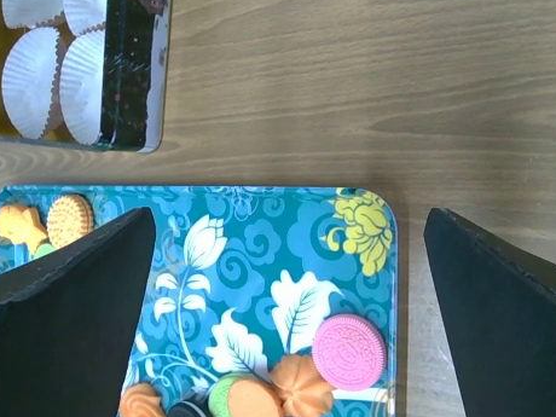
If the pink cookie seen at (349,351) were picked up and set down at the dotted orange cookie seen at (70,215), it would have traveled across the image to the left.
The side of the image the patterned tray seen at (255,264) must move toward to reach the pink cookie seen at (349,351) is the right.
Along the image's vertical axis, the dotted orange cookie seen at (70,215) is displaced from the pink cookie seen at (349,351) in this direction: up.
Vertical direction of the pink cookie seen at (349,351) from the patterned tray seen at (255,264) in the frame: down
